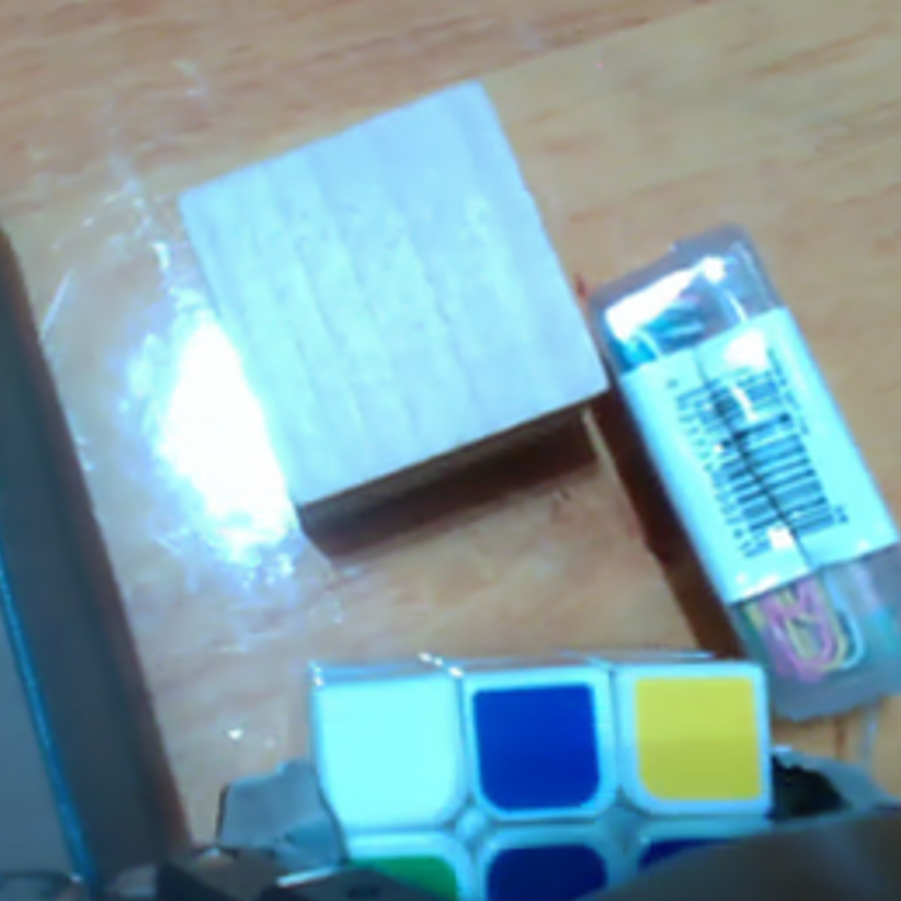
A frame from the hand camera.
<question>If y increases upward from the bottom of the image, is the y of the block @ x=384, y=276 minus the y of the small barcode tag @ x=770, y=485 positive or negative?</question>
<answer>positive</answer>
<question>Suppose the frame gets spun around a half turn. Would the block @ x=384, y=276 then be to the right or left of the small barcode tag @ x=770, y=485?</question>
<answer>right</answer>
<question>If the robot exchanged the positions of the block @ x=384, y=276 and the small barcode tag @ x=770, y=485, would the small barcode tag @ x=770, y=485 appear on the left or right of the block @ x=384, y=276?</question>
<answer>left</answer>
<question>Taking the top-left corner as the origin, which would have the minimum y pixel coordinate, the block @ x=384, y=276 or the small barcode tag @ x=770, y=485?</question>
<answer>the block</answer>
